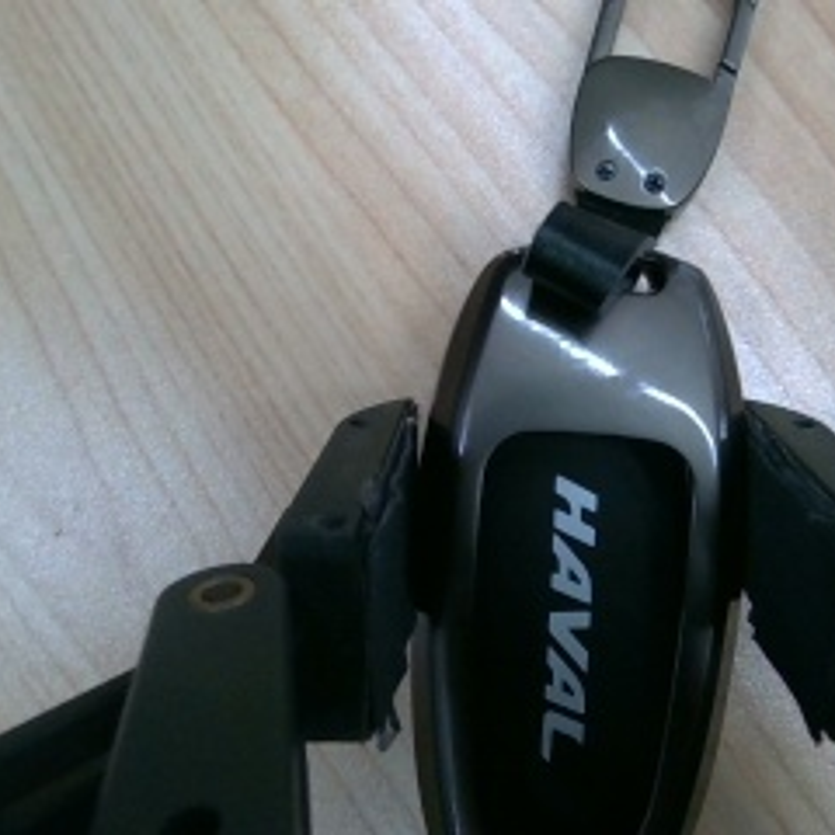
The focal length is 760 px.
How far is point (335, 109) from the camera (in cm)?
11.2
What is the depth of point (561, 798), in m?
0.08
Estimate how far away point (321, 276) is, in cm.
11.1
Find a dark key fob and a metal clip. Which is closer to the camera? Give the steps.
Dark key fob: at (579, 572), depth ≈ 8.0 cm
Metal clip: at (652, 109), depth ≈ 10.1 cm
Compare the depths: 8.0 < 10.1
Answer: dark key fob
